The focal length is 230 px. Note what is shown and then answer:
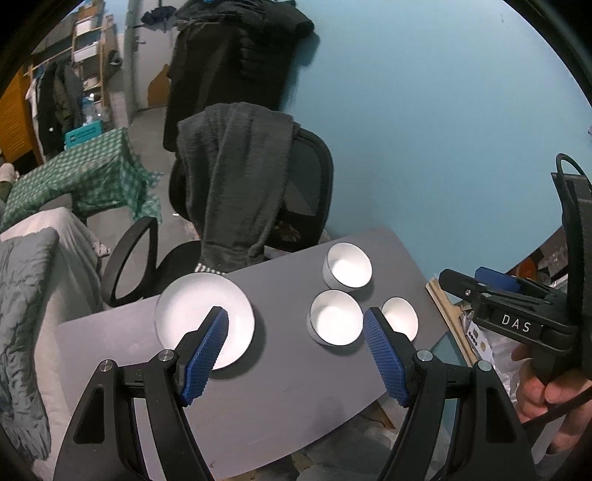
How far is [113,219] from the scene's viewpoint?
1080 mm

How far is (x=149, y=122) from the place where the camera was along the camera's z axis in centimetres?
166.5

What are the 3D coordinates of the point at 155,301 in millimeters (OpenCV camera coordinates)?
(-262, 99, 361)

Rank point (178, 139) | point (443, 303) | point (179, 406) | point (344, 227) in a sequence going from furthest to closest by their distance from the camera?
point (344, 227) → point (443, 303) → point (178, 139) → point (179, 406)

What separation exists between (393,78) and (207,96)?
2.259 feet

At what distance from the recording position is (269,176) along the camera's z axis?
512mm

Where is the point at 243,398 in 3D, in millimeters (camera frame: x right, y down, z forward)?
(-85, 253, 315)

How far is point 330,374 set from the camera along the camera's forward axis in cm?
37.3

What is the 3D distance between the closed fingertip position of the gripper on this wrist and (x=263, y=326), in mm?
293

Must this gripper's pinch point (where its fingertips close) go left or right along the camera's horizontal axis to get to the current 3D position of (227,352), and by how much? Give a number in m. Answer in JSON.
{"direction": "left", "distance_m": 0.111}

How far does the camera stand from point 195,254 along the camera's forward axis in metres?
0.657

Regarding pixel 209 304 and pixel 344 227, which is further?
pixel 344 227

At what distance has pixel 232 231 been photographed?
0.615 m

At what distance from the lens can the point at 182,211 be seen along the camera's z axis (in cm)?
57.4

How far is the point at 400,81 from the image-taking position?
420 millimetres

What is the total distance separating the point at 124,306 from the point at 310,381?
38.0cm

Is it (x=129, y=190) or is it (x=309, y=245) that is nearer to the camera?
(x=309, y=245)

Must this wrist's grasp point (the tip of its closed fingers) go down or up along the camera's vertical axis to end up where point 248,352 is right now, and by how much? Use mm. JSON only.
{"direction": "down", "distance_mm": 147}

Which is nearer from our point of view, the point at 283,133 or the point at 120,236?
the point at 283,133

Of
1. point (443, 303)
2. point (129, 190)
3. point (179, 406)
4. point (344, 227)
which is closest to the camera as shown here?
point (179, 406)

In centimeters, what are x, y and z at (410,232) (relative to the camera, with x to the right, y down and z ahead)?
(33.1, -4.6, 57.8)

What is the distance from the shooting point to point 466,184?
1.279 feet

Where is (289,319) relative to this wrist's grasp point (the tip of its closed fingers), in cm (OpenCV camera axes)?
(-0.8, 9.9, 28.7)

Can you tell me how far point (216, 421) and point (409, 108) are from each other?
78.9cm

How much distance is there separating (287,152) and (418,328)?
1.716 ft

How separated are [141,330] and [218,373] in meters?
0.161

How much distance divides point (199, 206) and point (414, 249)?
610 mm
